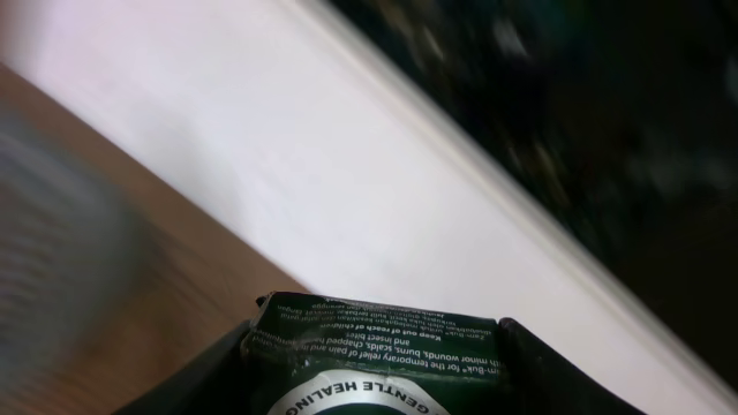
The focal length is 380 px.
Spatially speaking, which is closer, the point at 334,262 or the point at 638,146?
the point at 334,262

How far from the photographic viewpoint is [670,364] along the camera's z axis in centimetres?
43.1

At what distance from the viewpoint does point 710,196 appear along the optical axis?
42.81 inches

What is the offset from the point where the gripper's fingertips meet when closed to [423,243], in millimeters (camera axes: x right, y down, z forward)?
(55, 3, 293)

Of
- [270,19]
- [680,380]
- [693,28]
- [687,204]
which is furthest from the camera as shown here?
[687,204]

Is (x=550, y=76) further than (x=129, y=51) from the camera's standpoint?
Yes

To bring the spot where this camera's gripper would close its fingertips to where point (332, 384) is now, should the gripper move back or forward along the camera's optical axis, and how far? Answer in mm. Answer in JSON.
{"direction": "back", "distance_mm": 22}

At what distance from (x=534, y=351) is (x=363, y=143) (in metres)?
0.31

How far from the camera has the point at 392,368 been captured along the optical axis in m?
0.07

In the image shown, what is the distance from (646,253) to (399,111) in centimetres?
114.3

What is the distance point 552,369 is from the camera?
2.70 inches

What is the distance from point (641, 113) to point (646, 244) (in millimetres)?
395

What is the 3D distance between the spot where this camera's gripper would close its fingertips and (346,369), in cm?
2.2

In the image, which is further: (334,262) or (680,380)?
(680,380)

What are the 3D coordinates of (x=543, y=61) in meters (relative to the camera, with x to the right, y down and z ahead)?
(0.467, -0.397, 1.007)

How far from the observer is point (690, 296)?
45.69 inches

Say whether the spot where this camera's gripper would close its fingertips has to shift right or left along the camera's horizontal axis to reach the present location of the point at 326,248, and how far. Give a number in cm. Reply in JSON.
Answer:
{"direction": "left", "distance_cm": 4.5}

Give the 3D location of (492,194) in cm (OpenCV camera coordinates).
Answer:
(12.4, -1.5, 38.2)

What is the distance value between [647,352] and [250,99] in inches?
20.25

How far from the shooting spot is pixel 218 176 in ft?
1.23

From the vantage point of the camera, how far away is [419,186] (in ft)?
1.24

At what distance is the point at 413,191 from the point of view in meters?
0.38

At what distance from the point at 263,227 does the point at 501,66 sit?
0.88 meters

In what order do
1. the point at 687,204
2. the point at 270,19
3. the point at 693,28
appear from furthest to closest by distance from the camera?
the point at 687,204 > the point at 693,28 > the point at 270,19

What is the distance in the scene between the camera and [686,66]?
1009 millimetres

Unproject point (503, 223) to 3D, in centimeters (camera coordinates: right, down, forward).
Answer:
(13.7, 1.5, 38.7)

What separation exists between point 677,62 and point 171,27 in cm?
123.6
